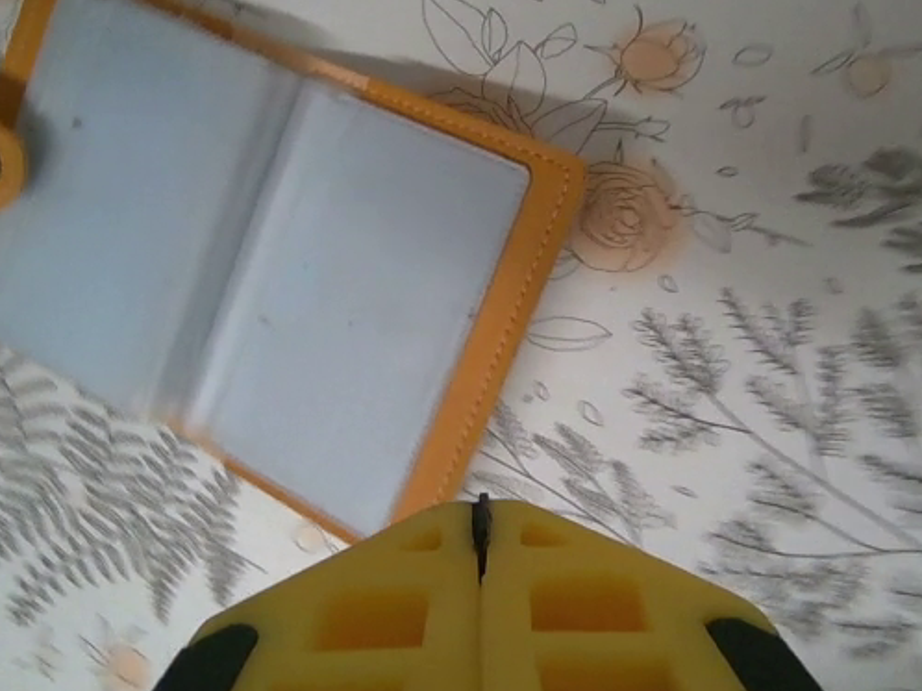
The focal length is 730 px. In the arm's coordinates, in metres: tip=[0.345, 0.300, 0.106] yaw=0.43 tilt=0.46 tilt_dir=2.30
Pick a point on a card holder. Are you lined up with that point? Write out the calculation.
Card holder: pixel (282, 254)
Where the gripper would land: (525, 405)
Gap right in the image ≈ -0.057 m
Gap up in the image ≈ 0.038 m
Image right, in the arm's axes = (cos(yaw), sin(yaw)) = (cos(0.43), sin(0.43)) = (0.909, 0.417)
Image up, in the arm's axes = (-sin(yaw), cos(yaw)) = (-0.417, 0.909)
Move = gap right * image right + gap up * image up = -0.057 * (0.909, 0.417) + 0.038 * (-0.417, 0.909) = (-0.068, 0.011) m
Target = tip + move = (0.345, 0.300) + (-0.068, 0.011) = (0.277, 0.311) m
Distance to move = sqrt((-0.068)^2 + 0.011^2) = 0.069 m
Lined up (within 0.02 m)? 0.069 >= 0.02, so no
